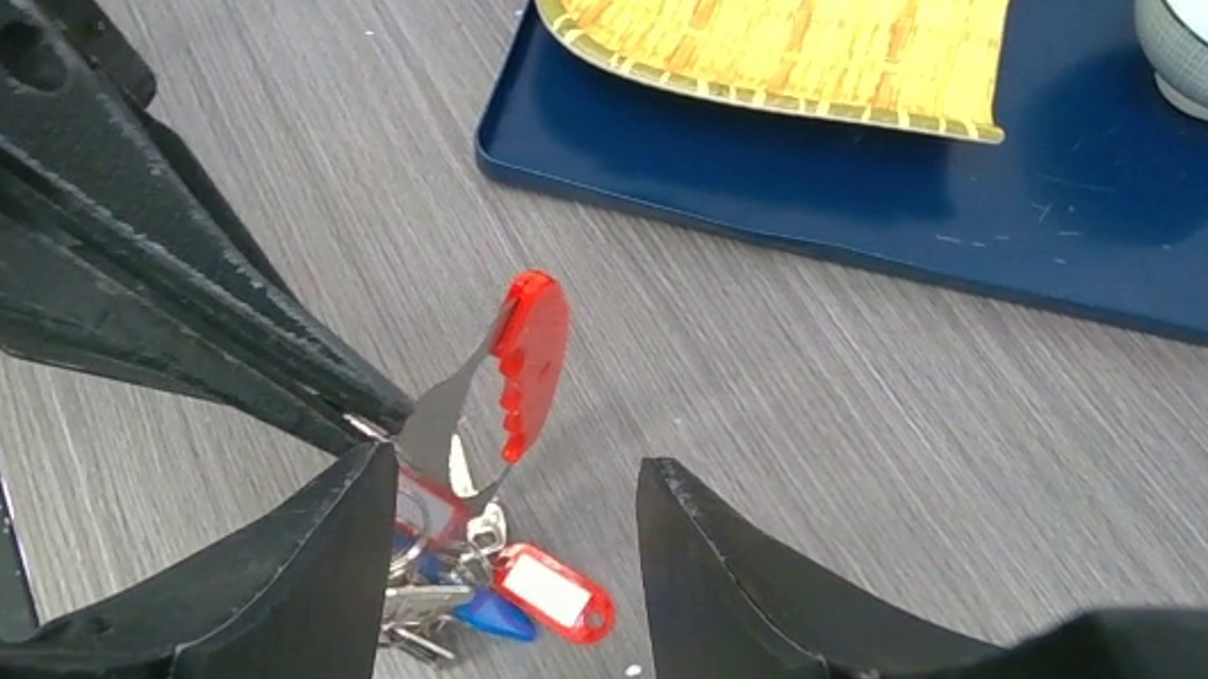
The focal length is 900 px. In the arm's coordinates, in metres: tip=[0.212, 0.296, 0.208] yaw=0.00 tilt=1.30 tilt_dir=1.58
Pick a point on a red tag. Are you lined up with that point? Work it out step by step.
Red tag: at (557, 595)
Spot straight below the gripper: (532, 629)
Offset right in the picture ≈ 0.009 m
Offset up in the picture ≈ 0.009 m
Picture right, in the arm's axes = (cos(yaw), sin(yaw)) = (cos(0.00), sin(0.00)) = (1.000, 0.000)
Picture up, in the arm's axes = (-sin(yaw), cos(yaw)) = (0.000, 1.000)
Move = offset right × picture right + offset up × picture up = 0.009 × (1.000, 0.000) + 0.009 × (0.000, 1.000) = (0.009, 0.009) m
Target = tip + move = (0.212, 0.296) + (0.009, 0.009) = (0.221, 0.305) m
Distance to move = √(0.009² + 0.009²) = 0.013 m
Lined up (within 0.02 m)? 0.013 < 0.02, so yes
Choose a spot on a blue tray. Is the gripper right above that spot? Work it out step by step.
Blue tray: at (1108, 210)
Spot straight below the gripper: (532, 629)
Offset right in the picture ≈ 0.247 m
Offset up in the picture ≈ 0.173 m
Picture right, in the arm's axes = (cos(yaw), sin(yaw)) = (cos(0.00), sin(0.00)) = (1.000, 0.000)
Picture up, in the arm's axes = (-sin(yaw), cos(yaw)) = (0.000, 1.000)
Move = offset right × picture right + offset up × picture up = 0.247 × (1.000, 0.000) + 0.173 × (0.000, 1.000) = (0.247, 0.173) m
Target = tip + move = (0.212, 0.296) + (0.247, 0.173) = (0.459, 0.469) m
Distance to move = √(0.247² + 0.173²) = 0.302 m
Lined up (within 0.02 m)? 0.302 ≥ 0.02, so no
